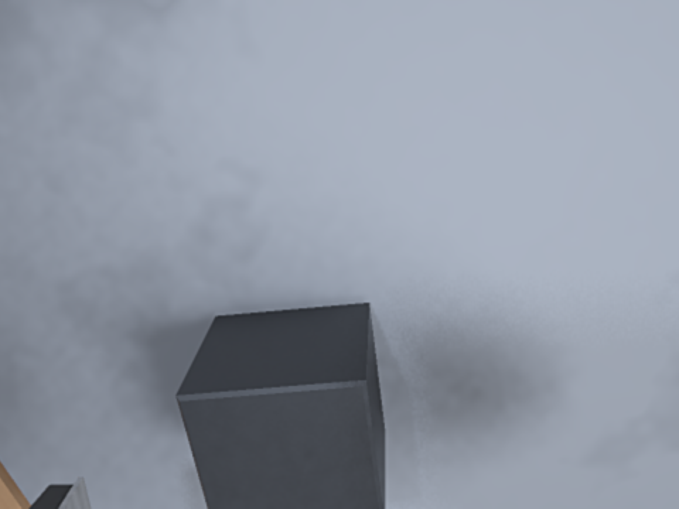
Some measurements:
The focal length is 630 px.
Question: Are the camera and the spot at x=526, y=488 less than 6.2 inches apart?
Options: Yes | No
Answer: Yes

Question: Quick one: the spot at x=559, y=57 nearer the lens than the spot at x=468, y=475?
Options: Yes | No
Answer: Yes

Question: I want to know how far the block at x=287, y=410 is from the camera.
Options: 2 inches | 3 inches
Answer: 3 inches

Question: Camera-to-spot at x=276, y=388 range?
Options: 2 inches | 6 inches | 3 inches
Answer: 3 inches

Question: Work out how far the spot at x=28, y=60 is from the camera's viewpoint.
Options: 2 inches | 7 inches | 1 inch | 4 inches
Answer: 4 inches

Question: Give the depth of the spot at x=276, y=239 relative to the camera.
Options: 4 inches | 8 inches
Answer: 4 inches

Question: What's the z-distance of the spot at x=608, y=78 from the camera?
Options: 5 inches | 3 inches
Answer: 3 inches

